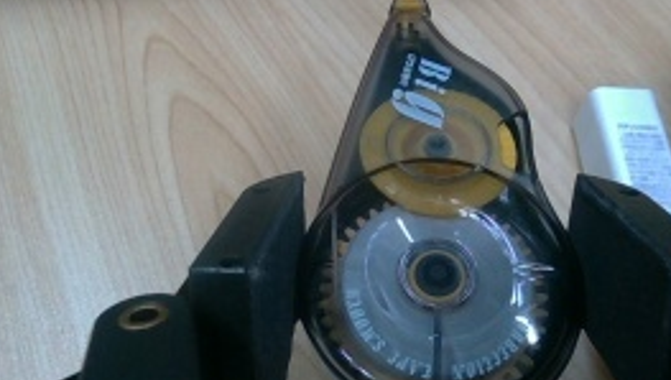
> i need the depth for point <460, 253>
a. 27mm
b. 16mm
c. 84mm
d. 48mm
c
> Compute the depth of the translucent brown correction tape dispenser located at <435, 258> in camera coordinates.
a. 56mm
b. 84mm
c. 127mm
b
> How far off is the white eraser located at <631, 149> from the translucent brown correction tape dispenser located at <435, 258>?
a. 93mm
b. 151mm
a
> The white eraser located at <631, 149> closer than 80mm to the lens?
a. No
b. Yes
a
